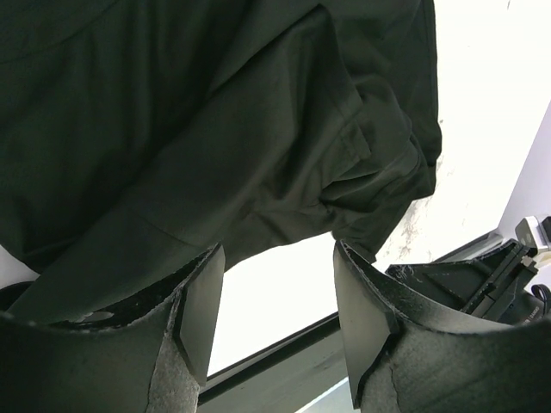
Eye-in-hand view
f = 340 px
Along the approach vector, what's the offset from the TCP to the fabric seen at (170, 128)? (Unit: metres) 0.078 metres.
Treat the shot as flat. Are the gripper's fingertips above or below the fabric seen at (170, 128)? In the shot, the gripper's fingertips are below the fabric seen at (170, 128).
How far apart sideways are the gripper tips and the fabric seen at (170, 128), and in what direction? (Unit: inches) About 2.4 inches to the left, I think.
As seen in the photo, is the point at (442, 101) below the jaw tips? No.
